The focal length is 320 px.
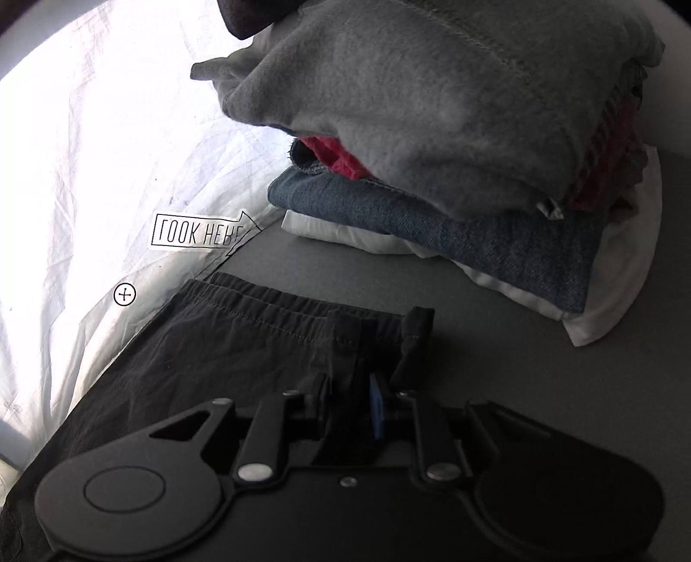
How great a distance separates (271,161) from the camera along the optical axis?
1.217 ft

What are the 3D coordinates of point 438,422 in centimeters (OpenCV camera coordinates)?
(2.2, 3.1, 7.7)

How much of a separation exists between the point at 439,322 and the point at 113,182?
1.134ft

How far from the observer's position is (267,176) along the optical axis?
37.4cm

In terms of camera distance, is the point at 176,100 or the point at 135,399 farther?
the point at 176,100

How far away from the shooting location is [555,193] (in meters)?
0.067

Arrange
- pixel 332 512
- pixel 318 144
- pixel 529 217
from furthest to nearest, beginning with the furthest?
pixel 318 144
pixel 529 217
pixel 332 512

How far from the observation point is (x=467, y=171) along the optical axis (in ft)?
0.222

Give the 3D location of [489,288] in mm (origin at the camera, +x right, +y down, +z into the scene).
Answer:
(86, -7, 191)

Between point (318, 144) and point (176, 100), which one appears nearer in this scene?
point (318, 144)

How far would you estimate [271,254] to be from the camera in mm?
320

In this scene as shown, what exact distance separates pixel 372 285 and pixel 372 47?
0.174 m

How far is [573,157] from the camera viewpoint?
0.062 meters

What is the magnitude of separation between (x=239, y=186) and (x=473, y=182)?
354mm

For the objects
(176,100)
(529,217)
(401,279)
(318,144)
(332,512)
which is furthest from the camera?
(176,100)

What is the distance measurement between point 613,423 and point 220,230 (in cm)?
40.1

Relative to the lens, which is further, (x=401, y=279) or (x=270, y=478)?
(x=401, y=279)

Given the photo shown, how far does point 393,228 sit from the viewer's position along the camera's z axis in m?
0.161

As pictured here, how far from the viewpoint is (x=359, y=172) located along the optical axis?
158mm

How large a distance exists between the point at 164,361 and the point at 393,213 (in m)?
0.209

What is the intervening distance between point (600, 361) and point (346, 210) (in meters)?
0.165

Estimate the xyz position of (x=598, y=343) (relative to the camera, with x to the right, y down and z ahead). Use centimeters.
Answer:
(13.3, 2.3, 13.7)

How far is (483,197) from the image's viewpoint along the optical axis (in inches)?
2.77
